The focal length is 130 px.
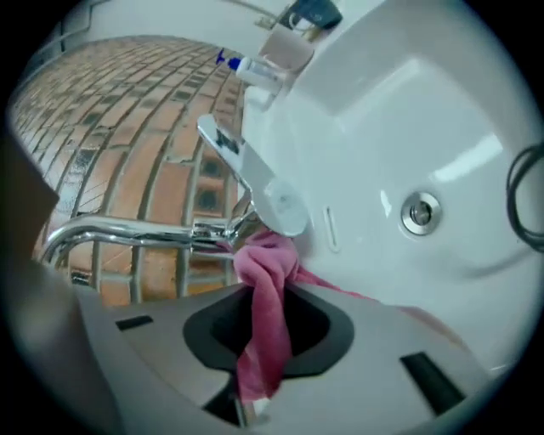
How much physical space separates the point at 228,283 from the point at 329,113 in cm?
28.5

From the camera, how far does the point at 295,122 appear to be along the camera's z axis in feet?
0.617

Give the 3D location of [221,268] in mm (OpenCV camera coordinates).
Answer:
(-72, 75, 168)

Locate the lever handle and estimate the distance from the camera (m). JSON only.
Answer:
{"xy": [246, 174], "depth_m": 0.072}

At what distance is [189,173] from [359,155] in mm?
241

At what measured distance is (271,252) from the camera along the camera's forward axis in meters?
0.100

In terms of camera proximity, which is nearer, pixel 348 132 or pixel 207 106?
pixel 348 132

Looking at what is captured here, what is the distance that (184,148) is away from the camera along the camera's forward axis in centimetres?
19.0

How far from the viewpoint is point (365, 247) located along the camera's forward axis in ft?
0.333

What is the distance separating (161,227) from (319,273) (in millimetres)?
156

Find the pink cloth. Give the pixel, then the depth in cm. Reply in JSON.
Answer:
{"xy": [265, 281], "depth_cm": 8.9}

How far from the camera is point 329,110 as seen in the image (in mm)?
149

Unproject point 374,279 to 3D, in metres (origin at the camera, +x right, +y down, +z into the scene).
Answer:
(0.091, 0.057, 0.090)

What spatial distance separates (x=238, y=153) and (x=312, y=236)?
10.9 cm

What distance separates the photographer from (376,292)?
0.085 meters

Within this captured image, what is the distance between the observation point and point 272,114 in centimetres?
23.8

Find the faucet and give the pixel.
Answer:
(137,231)

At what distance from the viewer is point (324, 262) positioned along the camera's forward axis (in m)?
0.122

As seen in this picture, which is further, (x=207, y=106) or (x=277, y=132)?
(x=207, y=106)

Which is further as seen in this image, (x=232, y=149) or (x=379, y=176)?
(x=379, y=176)
